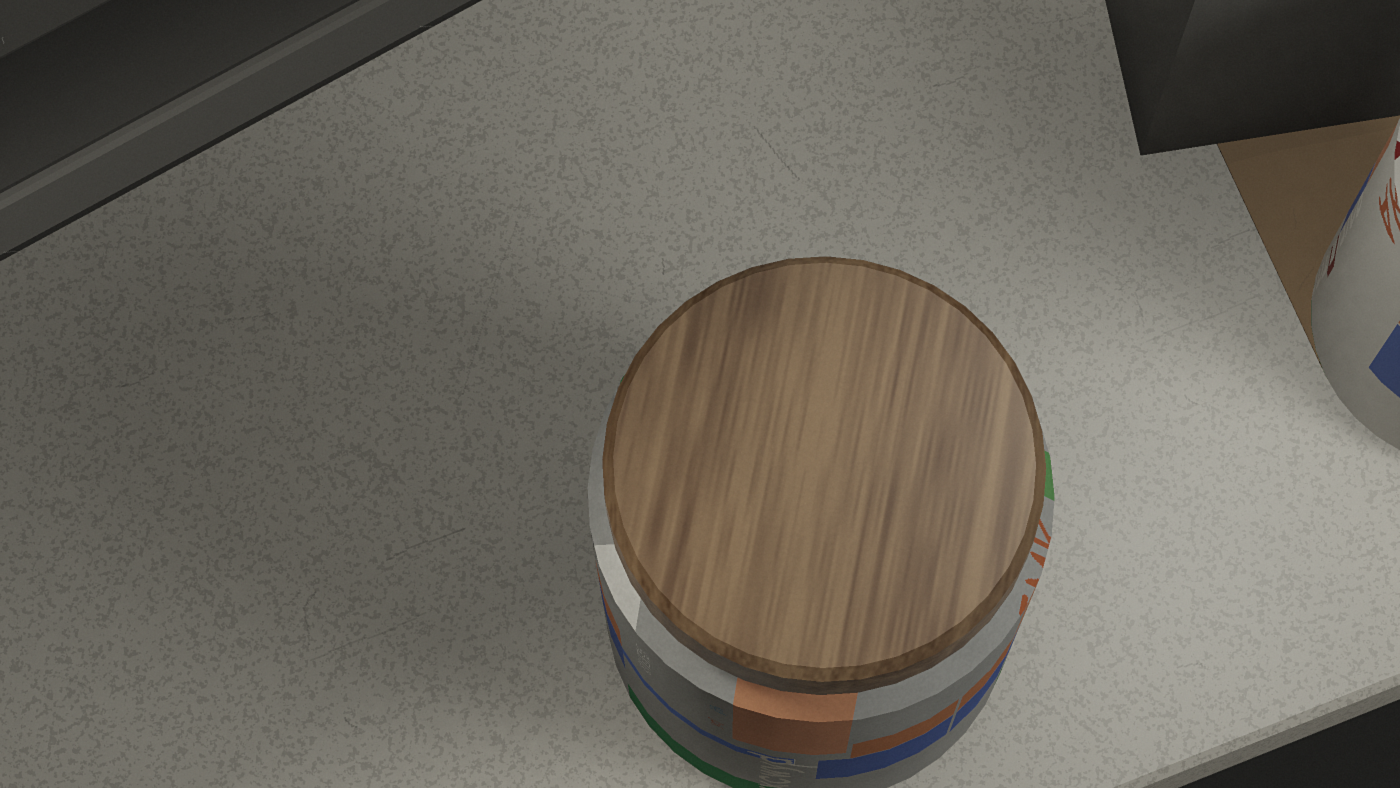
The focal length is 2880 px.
**Along the viewing direction, how far away is point (884, 733), in centimetres? Roughly is fine. Answer in JSON.**
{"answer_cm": 53}

**Along the viewing direction, how far away is the jar near (817, 523), in centimetres? Roughly is fine. Answer in JSON.**
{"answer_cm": 50}

**quick check: point (800, 722) or point (498, 306) closer to cam? Answer in JSON.**
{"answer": "point (800, 722)"}

